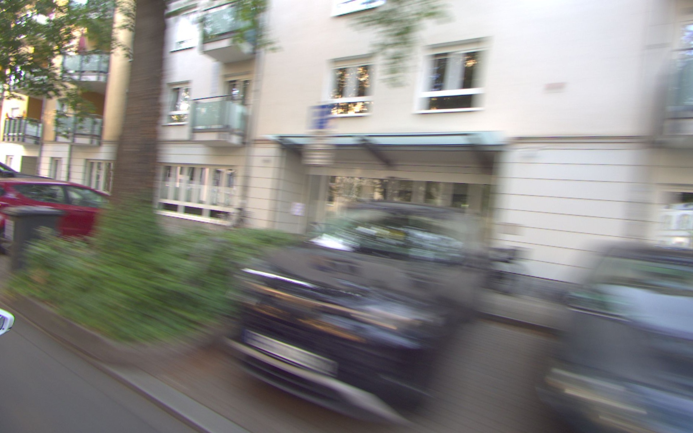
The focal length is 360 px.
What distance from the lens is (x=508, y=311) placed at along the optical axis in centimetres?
580

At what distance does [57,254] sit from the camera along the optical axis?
4.57m

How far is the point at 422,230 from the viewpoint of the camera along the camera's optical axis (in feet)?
18.3

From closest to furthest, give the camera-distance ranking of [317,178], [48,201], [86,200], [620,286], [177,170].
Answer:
[620,286] < [48,201] < [86,200] < [317,178] < [177,170]

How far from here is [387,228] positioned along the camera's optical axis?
189 inches

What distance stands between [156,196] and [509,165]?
6.75 meters

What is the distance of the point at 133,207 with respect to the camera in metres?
4.30

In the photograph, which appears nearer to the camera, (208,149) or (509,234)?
(509,234)

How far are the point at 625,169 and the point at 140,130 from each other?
808cm

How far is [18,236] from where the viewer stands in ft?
18.3

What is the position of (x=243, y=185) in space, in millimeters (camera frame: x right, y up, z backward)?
(-3478, 1308, -11789)

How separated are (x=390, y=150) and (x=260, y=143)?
4633 millimetres

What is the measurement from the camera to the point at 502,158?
7792mm

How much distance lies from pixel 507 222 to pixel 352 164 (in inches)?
205

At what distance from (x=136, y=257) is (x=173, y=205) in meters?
12.5

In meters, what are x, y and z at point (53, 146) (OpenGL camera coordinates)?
(-15.98, 4.16, -19.31)

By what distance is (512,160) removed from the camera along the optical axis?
7.65 metres

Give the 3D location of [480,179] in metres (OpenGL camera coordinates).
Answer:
(3.46, 1.17, -9.28)

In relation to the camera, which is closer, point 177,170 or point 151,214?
point 151,214

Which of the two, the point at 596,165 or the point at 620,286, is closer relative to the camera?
the point at 620,286

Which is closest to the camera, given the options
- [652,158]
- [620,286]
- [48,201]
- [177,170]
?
[620,286]

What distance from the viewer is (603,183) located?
6.82 metres

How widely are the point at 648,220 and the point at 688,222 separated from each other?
2.08 feet
